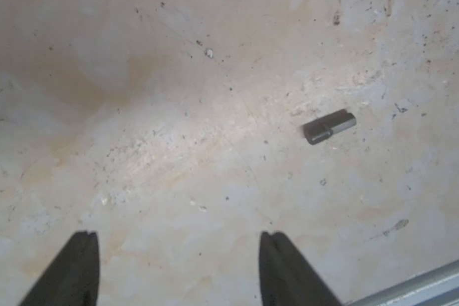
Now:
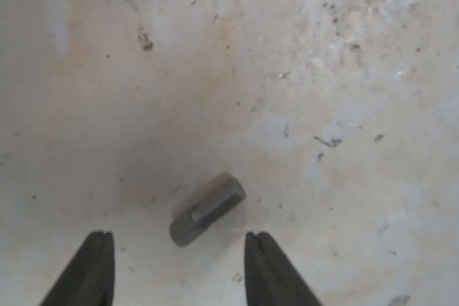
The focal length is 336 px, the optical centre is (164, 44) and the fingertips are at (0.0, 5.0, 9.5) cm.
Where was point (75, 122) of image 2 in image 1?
[279, 50]
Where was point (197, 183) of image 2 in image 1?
[327, 111]
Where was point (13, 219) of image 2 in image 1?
[208, 100]
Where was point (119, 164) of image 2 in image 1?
[290, 85]
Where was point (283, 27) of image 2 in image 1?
[401, 38]
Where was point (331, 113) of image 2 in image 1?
[407, 92]
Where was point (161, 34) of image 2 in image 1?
[345, 19]
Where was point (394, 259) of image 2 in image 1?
[408, 193]
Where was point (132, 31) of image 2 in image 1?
[332, 12]
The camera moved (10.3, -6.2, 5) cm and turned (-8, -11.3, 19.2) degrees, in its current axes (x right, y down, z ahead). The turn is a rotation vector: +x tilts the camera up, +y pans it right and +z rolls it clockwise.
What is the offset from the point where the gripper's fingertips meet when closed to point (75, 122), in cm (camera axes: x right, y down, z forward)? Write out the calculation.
In image 1: (279, 50)
Lens distortion: small
Without the rotation = (279, 50) rotated by (8, 11.3, -19.2) degrees = (348, -53)
Parallax in x = 348 - 75 = 273 px
Pixels from centre = 348 - 164 = 184 px
Depth = (focal length × move right - pixels from centre × move ahead) / parallax = (336 × 10.3 - 184 × 5) / 273 = (3460.8 - 920) / 273 = 2540.8 / 273 = 9.3 cm
Right of the camera ≈ -2.5 cm
Down from the camera ≈ 2.0 cm
From the fingertips = (right, down, depth) - fingertips = (-2.5, 2.0, 9.3) - (0.0, 5.0, 9.5) = (-2.5, -3.0, -0.2) cm
Between the fingers? no
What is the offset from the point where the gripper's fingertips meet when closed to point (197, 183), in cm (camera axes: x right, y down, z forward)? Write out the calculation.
In image 1: (327, 111)
Lens distortion: small
Without the rotation = (327, 111) rotated by (8, 11.3, -19.2) degrees = (423, -6)
Parallax in x = 423 - 197 = 226 px
Pixels from centre = 423 - 164 = 259 px
Depth = (focal length × move right - pixels from centre × move ahead) / parallax = (336 × 10.3 - 259 × 5) / 226 = (3460.8 - 1295) / 226 = 2165.8 / 226 = 9.6 cm
Right of the camera ≈ 0.9 cm
Down from the camera ≈ 3.7 cm
From the fingertips = (right, down, depth) - fingertips = (0.9, 3.7, 9.6) - (0.0, 5.0, 9.5) = (0.9, -1.3, 0.1) cm
Between the fingers? maybe
